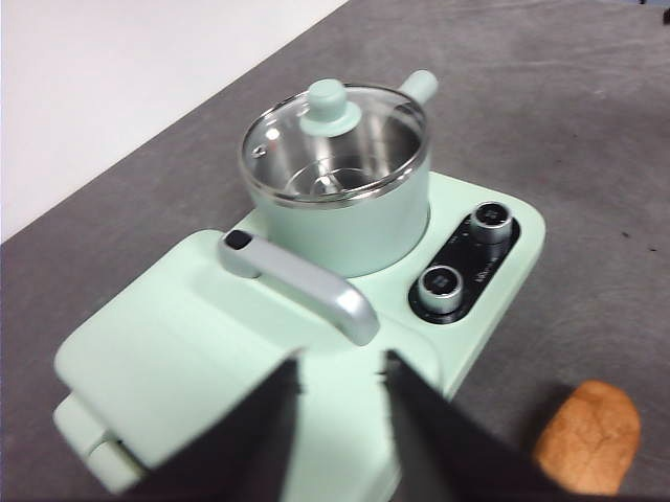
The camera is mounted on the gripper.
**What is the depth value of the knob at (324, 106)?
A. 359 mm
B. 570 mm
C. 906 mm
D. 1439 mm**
A

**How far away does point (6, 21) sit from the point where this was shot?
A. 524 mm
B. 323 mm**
A

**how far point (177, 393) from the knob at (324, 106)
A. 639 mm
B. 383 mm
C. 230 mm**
C

